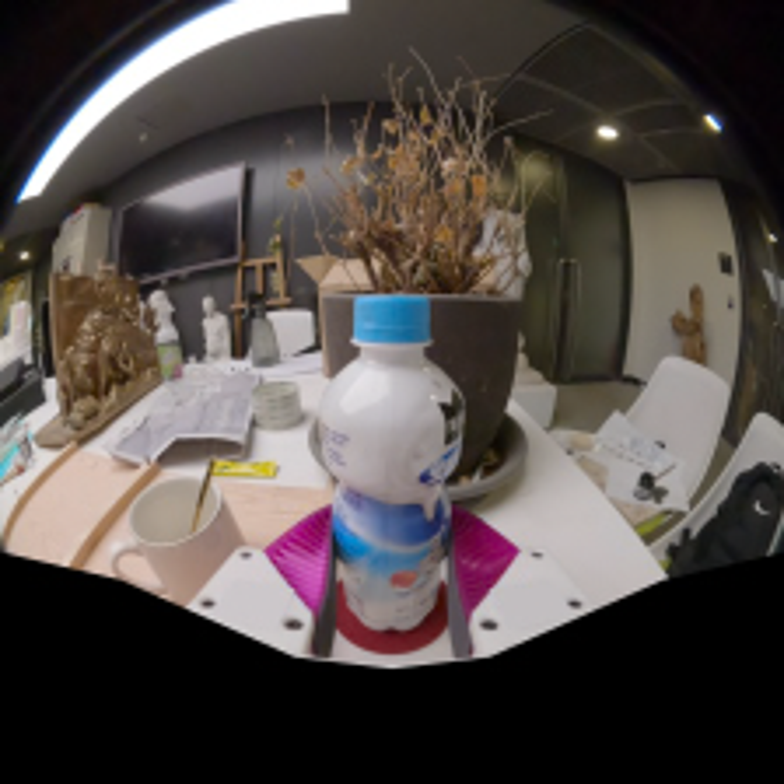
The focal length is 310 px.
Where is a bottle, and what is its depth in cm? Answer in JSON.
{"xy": [390, 421], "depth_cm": 9.3}
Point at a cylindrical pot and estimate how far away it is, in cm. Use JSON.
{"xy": [474, 337], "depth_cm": 25.5}
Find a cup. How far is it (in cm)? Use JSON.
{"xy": [162, 519], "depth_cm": 17.6}
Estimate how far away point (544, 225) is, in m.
2.498
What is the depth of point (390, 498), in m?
0.101
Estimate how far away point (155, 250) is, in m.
1.854
